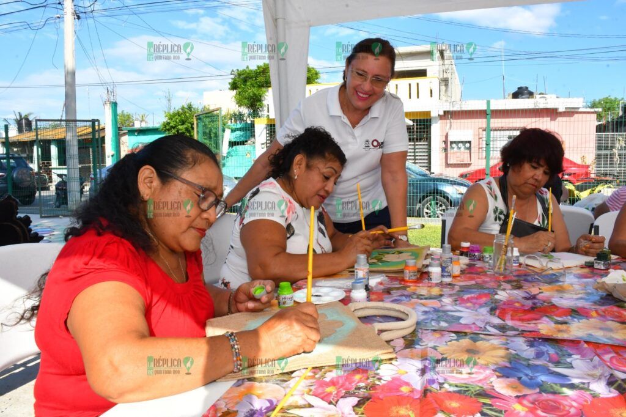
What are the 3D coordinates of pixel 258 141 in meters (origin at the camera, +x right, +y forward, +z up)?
(-1.52, 13.12, 1.86)

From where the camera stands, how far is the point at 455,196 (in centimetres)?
885

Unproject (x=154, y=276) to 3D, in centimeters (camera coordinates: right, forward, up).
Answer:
(-43, 130, -19)

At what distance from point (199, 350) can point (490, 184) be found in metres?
2.36

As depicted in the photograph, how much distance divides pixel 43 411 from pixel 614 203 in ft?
14.7

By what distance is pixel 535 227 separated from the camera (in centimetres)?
274

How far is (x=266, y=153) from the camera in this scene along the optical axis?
278 centimetres

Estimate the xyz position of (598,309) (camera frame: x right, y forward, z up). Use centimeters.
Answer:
(95, 157, -33)

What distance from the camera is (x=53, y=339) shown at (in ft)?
3.64

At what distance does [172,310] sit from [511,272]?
1.52m

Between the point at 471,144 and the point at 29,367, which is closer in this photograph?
the point at 29,367

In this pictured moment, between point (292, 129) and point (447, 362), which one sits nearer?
point (447, 362)

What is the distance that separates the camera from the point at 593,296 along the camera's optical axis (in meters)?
1.73

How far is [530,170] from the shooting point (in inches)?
108

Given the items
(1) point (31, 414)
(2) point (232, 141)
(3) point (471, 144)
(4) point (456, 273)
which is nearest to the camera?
(4) point (456, 273)

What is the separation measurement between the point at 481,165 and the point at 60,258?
1064cm

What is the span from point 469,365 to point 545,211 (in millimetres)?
2161

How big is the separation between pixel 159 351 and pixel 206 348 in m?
0.11

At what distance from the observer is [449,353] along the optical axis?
3.91ft

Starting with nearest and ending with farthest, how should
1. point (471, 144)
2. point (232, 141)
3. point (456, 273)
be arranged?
point (456, 273)
point (471, 144)
point (232, 141)

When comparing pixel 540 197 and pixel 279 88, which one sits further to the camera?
pixel 279 88

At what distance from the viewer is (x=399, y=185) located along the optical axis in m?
2.83

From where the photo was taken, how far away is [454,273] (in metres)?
2.06
